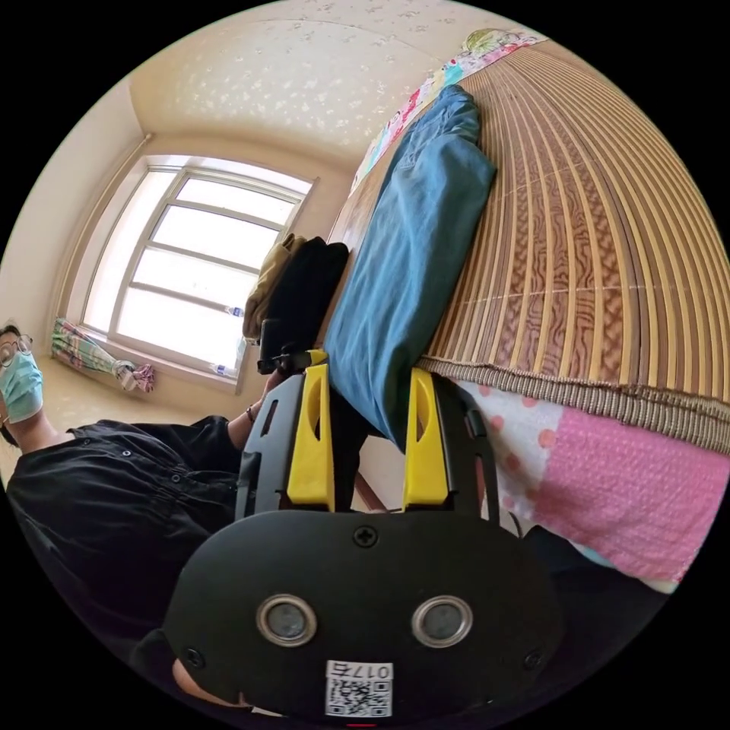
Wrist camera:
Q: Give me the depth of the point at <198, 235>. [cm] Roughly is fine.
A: 137 cm
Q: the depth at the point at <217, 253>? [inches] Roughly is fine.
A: 58 in
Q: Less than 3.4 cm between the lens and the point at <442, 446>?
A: no
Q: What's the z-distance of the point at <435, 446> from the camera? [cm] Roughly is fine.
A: 7 cm
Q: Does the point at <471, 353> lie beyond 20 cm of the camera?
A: no
